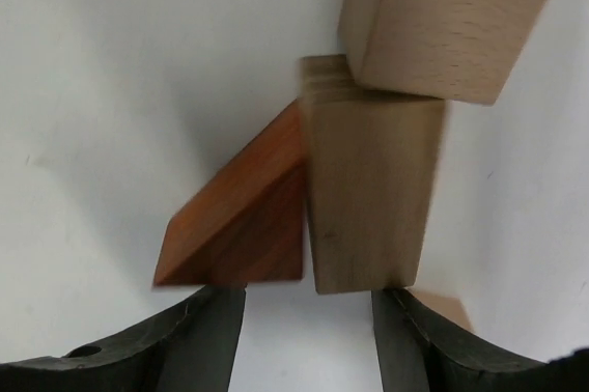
Should someone behind the camera, looking the same way, grab the small tan cube at column 443, row 39 with their right or left hand to avoid reaching across their body?
Right
Making a two-panel strip of the small tan cube at column 443, row 39 and the reddish-brown wedge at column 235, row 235 arranged as they are in the photo, which panel goes on the right, the small tan cube at column 443, row 39 or the reddish-brown wedge?
The small tan cube
Suppose the frame gets spun around a half turn. Would the reddish-brown wedge then be to the left or right of the tan block at column 371, row 140?
Right
